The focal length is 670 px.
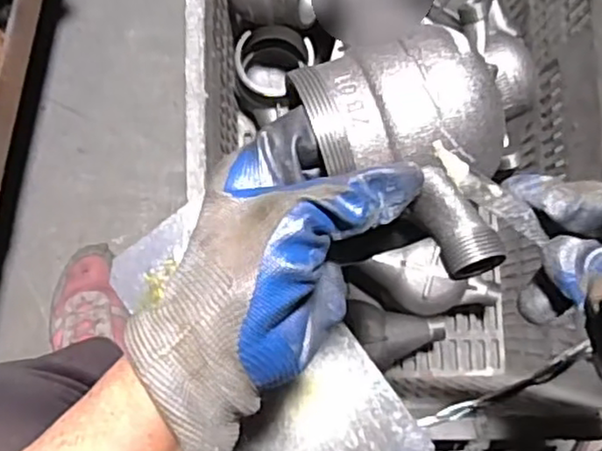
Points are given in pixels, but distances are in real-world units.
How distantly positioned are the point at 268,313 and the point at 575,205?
4.94 inches

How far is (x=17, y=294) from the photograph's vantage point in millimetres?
721

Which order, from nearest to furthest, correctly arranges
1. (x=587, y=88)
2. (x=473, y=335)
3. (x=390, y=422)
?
(x=390, y=422), (x=587, y=88), (x=473, y=335)

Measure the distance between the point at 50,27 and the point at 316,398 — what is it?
0.549 metres

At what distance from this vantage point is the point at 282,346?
0.260 m

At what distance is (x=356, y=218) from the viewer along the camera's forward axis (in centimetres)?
25.7

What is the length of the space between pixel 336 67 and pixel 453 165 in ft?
0.208

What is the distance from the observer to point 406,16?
2.044 ft

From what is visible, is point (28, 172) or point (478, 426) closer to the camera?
point (478, 426)

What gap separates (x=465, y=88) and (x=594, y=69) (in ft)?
0.991

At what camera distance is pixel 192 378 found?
250mm

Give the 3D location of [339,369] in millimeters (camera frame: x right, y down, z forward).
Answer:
(25, 100, 460)

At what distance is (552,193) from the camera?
0.277 metres

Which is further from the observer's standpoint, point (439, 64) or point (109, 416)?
point (439, 64)

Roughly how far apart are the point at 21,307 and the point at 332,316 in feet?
1.780

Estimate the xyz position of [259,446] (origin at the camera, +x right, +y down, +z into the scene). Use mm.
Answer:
(-29, 153, 455)

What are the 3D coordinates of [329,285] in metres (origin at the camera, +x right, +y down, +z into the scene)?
(0.012, 0.027, 0.291)

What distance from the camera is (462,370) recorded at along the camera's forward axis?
0.724 m

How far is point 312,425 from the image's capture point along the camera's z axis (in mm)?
455

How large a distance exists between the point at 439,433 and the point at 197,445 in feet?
0.834

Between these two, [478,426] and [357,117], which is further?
[478,426]

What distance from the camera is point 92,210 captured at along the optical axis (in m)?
0.725

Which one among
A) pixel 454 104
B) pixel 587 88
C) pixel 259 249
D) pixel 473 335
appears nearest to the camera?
pixel 259 249
